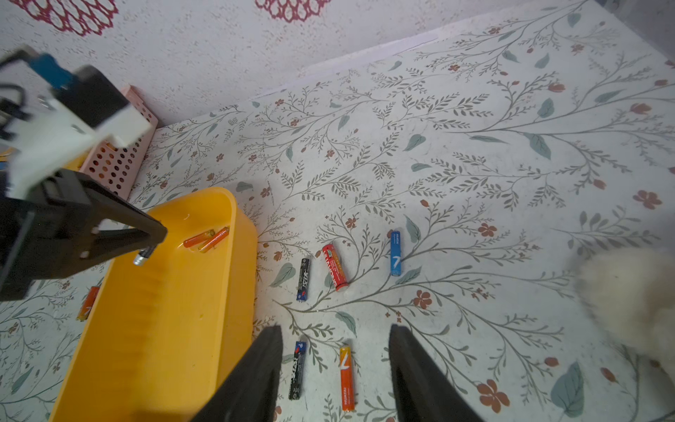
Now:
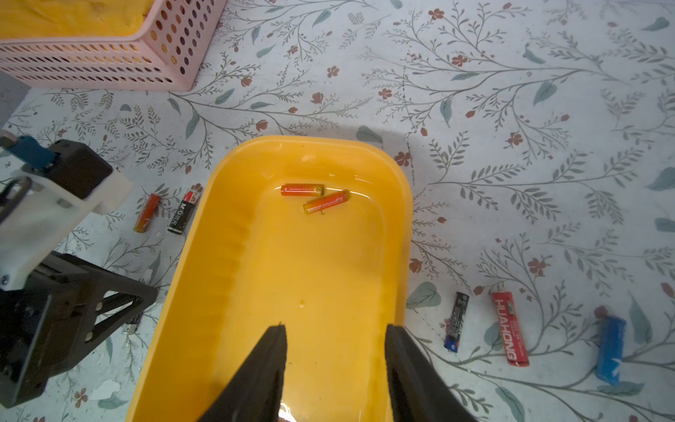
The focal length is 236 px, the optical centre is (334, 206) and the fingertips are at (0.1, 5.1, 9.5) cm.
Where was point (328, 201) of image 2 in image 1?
[214, 238]
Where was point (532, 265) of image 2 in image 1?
[348, 223]
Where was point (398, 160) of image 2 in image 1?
[263, 194]
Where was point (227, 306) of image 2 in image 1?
[146, 344]
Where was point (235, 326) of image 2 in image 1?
[152, 358]
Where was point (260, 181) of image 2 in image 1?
[170, 243]
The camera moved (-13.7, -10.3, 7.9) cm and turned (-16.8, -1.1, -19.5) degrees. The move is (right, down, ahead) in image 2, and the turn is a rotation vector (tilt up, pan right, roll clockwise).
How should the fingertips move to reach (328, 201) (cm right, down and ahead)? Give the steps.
Match in image 1: (214, 238)
Lens distortion: small
Corrected for the turn = (214, 238) rotated by (16.8, 1.1, 19.5) degrees = (224, 127)
Disparity in x = 224 - 328 = -104 px
Pixels from centre = 224 - 334 = -110 px
Depth = (focal length * move right - pixels from centre * move ahead) / disparity = (236 * (-13.7) - (-110) * 7.9) / (-104) = (-3233.2 - (-869)) / (-104) = -2364.2 / (-104) = 22.7 cm
Right of the camera = (x - centre x) * depth / focal length = (328 - 334) * 22.7 / 236 = -0.6 cm
Down from the camera = (y - centre y) * depth / focal length = (201 - 206) * 22.7 / 236 = -0.5 cm
Offset = (right, down, depth) - fingertips = (-0.6, -0.5, 22.7) - (0.1, 5.1, 9.5) = (-0.7, -5.6, 13.2) cm
Between the fingers? no
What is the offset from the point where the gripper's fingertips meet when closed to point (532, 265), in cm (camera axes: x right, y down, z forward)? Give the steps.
Match in image 1: (348, 223)
Lens distortion: small
Corrected for the turn = (348, 223) rotated by (16.8, 1.1, 19.5) degrees = (358, 159)
Disparity in x = 358 - 532 = -174 px
Pixels from centre = 358 - 334 = 24 px
Depth = (focal length * move right - pixels from centre * move ahead) / disparity = (236 * (-13.7) - 24 * 7.9) / (-174) = (-3233.2 - 189.6) / (-174) = -3422.8 / (-174) = 19.7 cm
Right of the camera ~ 16.5 cm
Down from the camera ~ 4.6 cm
Offset = (right, down, depth) - fingertips = (16.5, 4.6, 19.7) - (0.1, 5.1, 9.5) = (16.4, -0.5, 10.2) cm
Between the fingers? no
